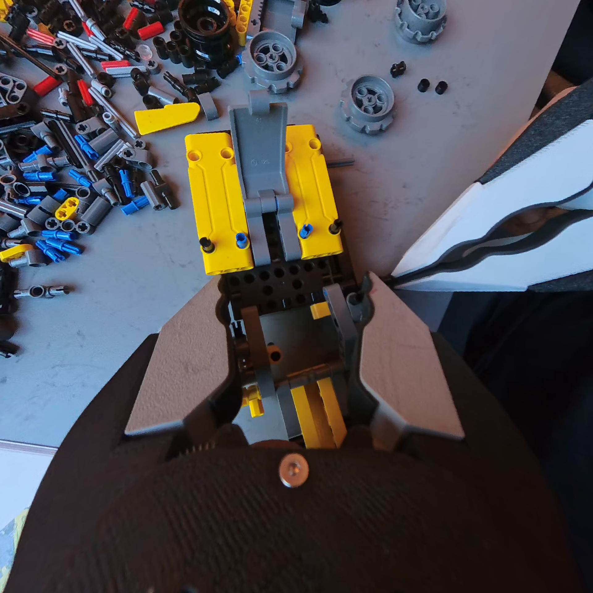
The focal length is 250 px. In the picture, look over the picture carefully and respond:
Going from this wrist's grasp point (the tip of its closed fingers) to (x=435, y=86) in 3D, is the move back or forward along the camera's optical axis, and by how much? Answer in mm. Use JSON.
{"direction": "forward", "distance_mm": 35}

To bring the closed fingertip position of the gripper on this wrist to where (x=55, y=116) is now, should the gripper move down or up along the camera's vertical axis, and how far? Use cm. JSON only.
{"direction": "up", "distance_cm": 9.1}

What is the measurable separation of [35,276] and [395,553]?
199 millimetres

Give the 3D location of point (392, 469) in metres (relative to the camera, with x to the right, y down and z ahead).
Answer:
(0.019, 0.035, 0.050)

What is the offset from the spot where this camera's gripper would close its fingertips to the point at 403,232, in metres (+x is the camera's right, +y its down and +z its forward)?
(0.074, -0.029, 0.020)

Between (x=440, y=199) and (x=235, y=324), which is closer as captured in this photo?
(x=235, y=324)

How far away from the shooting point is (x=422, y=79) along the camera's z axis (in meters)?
0.181

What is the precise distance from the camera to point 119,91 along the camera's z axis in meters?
0.158

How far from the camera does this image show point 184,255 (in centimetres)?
15.3

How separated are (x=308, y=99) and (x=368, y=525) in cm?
22.0

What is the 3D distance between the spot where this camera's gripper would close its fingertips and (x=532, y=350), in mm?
220

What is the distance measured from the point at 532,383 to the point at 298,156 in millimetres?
250

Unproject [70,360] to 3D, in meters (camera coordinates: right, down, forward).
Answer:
(-0.126, 0.036, 0.139)

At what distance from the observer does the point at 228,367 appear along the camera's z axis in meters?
0.076

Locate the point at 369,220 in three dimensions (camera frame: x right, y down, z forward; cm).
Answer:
(5.0, -5.2, 17.0)

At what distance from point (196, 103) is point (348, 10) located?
14.0 cm

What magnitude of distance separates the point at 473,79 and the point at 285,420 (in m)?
0.282

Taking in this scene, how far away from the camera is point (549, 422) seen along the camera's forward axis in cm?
18.2

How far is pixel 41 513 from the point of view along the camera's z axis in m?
0.047

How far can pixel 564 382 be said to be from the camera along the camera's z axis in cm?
18.5

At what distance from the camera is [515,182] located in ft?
0.373

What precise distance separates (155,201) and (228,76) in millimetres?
102

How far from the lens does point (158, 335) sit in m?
0.087

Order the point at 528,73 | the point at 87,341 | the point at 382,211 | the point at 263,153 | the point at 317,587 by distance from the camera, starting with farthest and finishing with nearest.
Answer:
the point at 528,73 > the point at 382,211 > the point at 87,341 > the point at 263,153 > the point at 317,587

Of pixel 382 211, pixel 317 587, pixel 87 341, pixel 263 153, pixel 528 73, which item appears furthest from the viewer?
pixel 528 73

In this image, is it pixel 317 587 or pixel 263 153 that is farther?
pixel 263 153

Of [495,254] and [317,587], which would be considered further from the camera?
[495,254]
